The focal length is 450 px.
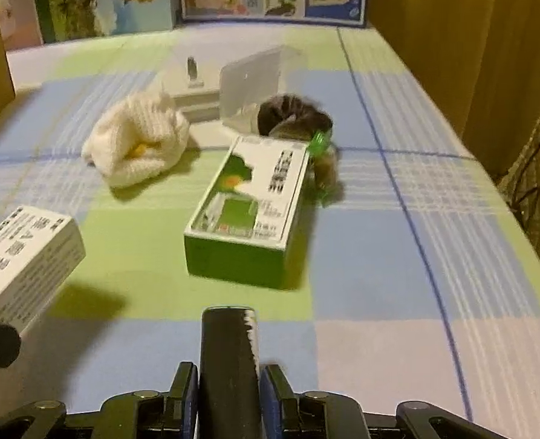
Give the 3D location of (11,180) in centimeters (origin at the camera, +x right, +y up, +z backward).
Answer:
(-21.5, 3.8, -33.6)

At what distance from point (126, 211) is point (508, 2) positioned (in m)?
0.810

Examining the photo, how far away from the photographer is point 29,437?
0.067m

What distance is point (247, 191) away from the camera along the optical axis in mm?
274

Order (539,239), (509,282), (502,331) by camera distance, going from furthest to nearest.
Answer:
1. (539,239)
2. (509,282)
3. (502,331)

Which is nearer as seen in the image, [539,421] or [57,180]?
[539,421]

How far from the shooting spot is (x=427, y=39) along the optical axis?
0.762 meters

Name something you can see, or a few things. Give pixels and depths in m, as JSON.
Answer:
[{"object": "black lighter", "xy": [230, 381], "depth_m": 0.134}, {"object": "bench", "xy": [381, 344], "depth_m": 0.226}, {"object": "dark hair scrunchie", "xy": [291, 115], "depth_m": 0.354}]

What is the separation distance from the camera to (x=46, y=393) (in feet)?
0.633

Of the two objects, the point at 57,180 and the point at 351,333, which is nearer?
the point at 351,333

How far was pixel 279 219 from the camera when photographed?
0.253 metres

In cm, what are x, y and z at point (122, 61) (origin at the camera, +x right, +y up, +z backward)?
(-18.2, 20.5, -53.1)

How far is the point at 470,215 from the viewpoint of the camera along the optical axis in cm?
31.5

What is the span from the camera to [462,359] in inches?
8.60

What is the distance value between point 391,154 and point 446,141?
0.068 metres

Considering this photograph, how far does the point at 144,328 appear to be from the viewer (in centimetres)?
22.9

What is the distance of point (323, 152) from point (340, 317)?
0.120 m

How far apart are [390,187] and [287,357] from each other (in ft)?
0.562
